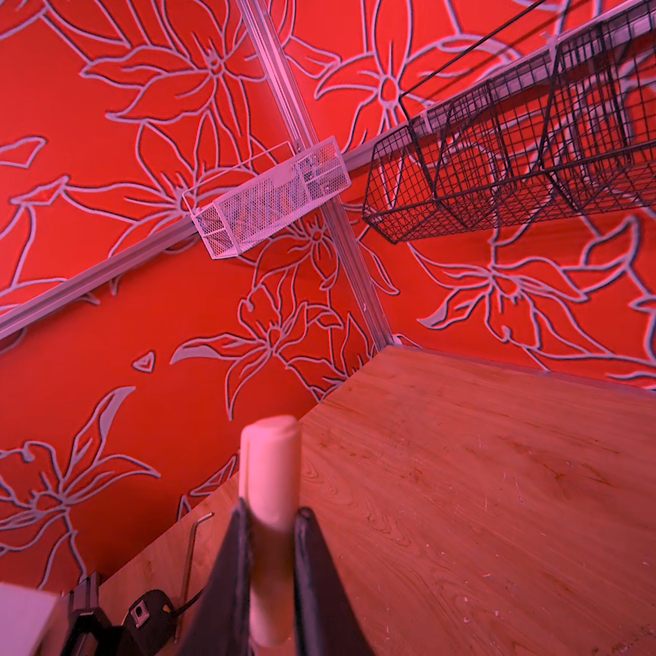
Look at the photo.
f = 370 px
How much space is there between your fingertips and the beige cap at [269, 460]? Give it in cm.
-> 2.3 centimeters
